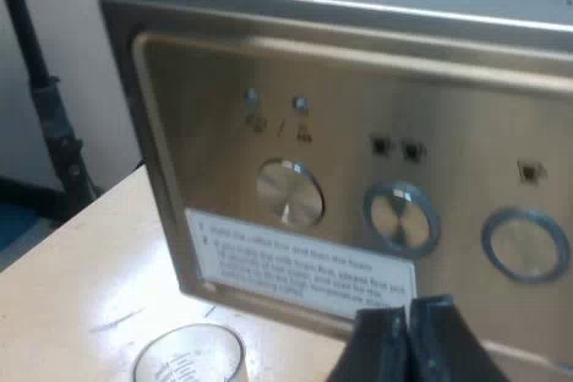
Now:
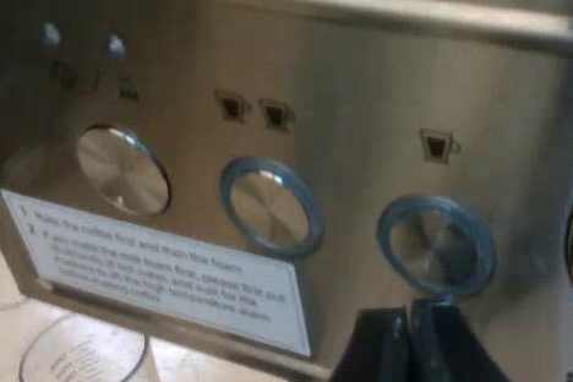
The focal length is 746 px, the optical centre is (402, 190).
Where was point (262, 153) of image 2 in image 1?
[399, 178]
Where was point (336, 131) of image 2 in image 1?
[455, 162]
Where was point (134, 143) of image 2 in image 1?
[300, 172]
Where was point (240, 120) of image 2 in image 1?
[385, 155]
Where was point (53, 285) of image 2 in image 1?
[215, 286]
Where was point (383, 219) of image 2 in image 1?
[487, 226]
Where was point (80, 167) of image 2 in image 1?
[254, 190]
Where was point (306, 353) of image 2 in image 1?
hidden
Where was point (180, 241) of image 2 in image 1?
[326, 247]
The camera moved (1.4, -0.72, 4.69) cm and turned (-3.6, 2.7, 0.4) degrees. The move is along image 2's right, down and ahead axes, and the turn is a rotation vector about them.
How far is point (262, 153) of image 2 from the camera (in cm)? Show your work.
Match in image 1: (399, 178)
Lens distortion: small
With the camera's turn undone = (399, 178) rotated by (3.6, -2.7, -0.4) degrees = (363, 131)
Shift in x = 363 - 262 = 101 px
Pixels from centre = 363 - 402 = -39 px
Depth = (focal length · move right - pixels from centre · move ahead) / shift = (746 · 1.4 - (-39) · 4.69) / 101 = (1044.4 - (-182.91)) / 101 = 1227.31 / 101 = 12.2 cm
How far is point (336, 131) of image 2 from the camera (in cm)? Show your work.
Match in image 1: (455, 162)
Lens distortion: small
With the camera's turn undone = (455, 162) rotated by (3.6, -2.7, -0.4) degrees = (420, 115)
Shift in x = 420 - 336 = 84 px
Pixels from centre = 420 - 402 = 18 px
Depth = (focal length · move right - pixels from centre · move ahead) / shift = (746 · 1.4 - 18 · 4.69) / 84 = (1044.4 - 84.42) / 84 = 959.98 / 84 = 11.4 cm
